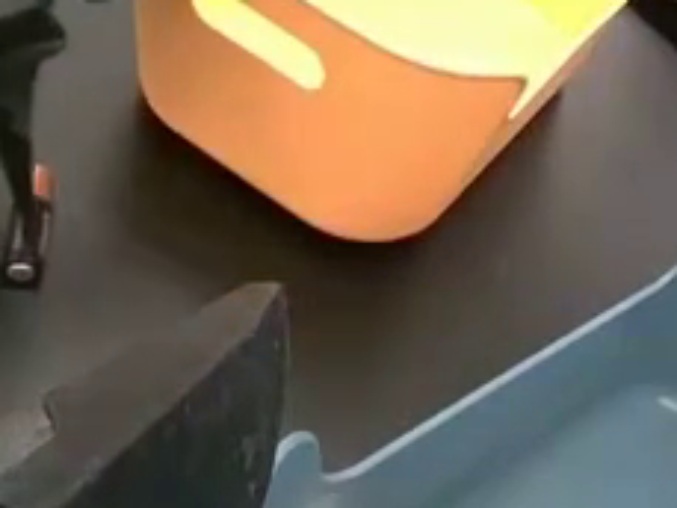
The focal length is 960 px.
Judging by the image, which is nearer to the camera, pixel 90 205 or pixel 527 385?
pixel 527 385

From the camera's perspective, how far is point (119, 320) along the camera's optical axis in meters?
0.38

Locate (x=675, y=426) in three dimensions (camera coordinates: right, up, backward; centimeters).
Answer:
(14.2, -7.3, -39.3)

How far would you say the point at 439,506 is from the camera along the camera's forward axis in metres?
0.33

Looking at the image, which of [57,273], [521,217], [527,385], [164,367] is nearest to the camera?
[164,367]

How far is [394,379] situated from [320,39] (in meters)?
0.14

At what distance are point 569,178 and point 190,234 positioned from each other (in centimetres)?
20.6

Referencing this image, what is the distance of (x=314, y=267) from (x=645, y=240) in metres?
0.18

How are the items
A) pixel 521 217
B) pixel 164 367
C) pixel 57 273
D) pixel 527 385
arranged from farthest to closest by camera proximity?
pixel 521 217
pixel 57 273
pixel 527 385
pixel 164 367

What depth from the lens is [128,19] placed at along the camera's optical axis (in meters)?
0.49

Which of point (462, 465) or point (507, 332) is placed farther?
point (507, 332)

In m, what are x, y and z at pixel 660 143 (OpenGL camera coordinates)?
(0.191, 0.065, -0.544)

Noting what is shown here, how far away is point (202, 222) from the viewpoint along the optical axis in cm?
42.0

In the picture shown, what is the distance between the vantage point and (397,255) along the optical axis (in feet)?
1.43

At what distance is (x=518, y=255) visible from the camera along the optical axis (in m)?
0.46

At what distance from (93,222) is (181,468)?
337 mm

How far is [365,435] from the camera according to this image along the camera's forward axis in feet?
1.23

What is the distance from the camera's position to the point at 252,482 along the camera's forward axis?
9.9 centimetres

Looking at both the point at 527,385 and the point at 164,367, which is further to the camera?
the point at 527,385

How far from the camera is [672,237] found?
492 millimetres

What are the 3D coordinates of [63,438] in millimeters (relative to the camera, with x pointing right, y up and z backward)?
(-19, -13, -73)

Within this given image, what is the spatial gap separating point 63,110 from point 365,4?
179 millimetres

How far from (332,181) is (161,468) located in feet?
1.04
